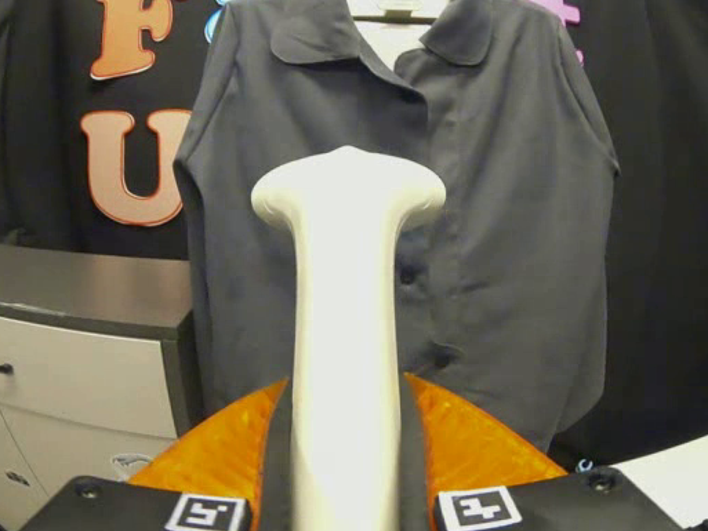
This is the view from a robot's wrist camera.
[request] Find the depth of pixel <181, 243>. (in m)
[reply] 1.121 meters
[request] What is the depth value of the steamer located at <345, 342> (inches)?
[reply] 5.1 inches
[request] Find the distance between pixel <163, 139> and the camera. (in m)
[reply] 1.040 meters
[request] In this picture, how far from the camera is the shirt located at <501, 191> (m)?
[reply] 0.454 meters
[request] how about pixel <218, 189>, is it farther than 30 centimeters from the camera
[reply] yes
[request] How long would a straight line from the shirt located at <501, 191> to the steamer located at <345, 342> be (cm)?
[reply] 37.9 centimeters
